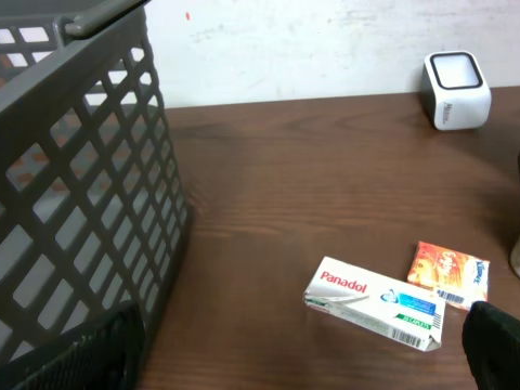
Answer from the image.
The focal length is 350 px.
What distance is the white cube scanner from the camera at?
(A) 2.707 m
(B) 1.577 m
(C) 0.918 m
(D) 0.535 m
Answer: (D) 0.535 m
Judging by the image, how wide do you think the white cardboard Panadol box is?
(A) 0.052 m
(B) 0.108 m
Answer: (A) 0.052 m
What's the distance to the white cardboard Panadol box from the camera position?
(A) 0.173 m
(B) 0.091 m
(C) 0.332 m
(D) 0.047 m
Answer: (C) 0.332 m
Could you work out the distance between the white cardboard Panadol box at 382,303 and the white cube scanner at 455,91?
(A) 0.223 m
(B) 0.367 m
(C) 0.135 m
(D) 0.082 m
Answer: (B) 0.367 m
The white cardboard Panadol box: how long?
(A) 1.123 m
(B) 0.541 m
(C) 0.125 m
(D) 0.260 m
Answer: (C) 0.125 m
